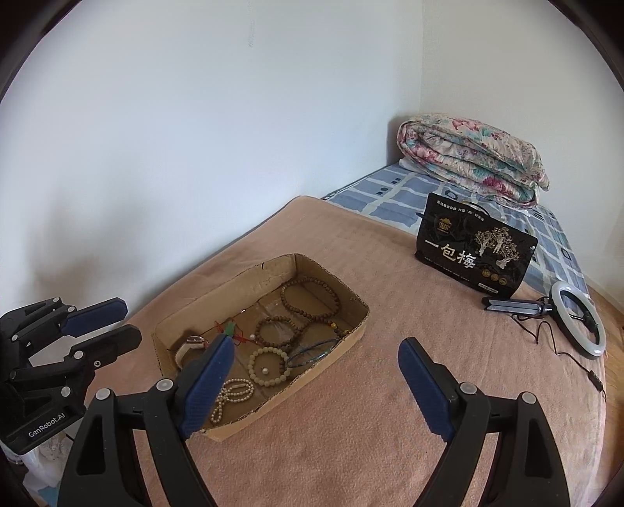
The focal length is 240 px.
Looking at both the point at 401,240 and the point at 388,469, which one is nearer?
the point at 388,469

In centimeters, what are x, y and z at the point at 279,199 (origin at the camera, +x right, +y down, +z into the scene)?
(-8.7, -18.6, 59.9)

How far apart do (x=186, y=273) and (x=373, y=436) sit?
1.475 ft

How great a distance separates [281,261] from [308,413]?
0.761 feet

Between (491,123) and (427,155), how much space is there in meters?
0.64

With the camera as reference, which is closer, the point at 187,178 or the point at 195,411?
the point at 195,411

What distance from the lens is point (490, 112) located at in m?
0.87

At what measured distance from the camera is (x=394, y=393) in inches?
10.68

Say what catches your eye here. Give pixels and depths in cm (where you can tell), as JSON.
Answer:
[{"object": "folded tripod", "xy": [577, 319]}, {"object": "shallow cardboard box", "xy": [254, 279], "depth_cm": 36.6}, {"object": "watch", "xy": [191, 344], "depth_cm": 29.2}, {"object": "cream bead bracelet", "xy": [269, 367]}, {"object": "long brown bead necklace", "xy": [312, 300]}, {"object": "pearl strand", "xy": [230, 397]}]

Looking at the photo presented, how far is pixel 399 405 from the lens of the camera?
0.845ft

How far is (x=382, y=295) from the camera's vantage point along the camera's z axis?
1.322ft

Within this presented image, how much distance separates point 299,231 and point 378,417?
418 mm

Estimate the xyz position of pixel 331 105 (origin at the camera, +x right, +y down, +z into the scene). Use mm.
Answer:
(52, -482, 576)

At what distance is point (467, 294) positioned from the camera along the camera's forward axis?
0.40 meters

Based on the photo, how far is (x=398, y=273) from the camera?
445mm

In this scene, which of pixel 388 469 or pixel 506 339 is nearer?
pixel 388 469

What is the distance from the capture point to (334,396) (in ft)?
0.89

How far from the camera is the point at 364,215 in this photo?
59.6 centimetres
